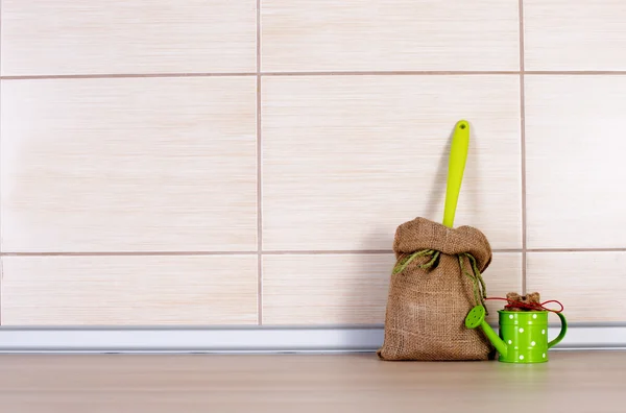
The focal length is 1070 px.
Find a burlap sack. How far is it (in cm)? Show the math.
Location: (435, 293)
Edge pixels: (429, 360), (442, 225)
Apparent size = √((442 − 429)² + (360 − 225)²) = 136 px
Actual size ≈ 16.2 cm
Depth = focal length × actual size / apparent size = 1070 × 16.2 / 136 = 127.5 cm
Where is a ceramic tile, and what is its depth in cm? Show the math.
Location: (385, 159)
Edge pixels: (264, 167), (519, 146)
Apparent size = √((519 − 264)² + (167 − 146)²) = 256 px
Actual size ≈ 33.2 cm
Depth = focal length × actual size / apparent size = 1070 × 33.2 / 256 = 138.8 cm
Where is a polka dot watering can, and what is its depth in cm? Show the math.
Location: (519, 334)
Edge pixels: (465, 322), (558, 342)
Apparent size = √((558 − 465)² + (342 − 322)²) = 95 px
Actual size ≈ 11.2 cm
Depth = focal length × actual size / apparent size = 1070 × 11.2 / 95 = 126.1 cm
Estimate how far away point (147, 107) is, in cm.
139.9
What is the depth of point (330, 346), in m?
1.375
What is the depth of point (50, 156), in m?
1.399
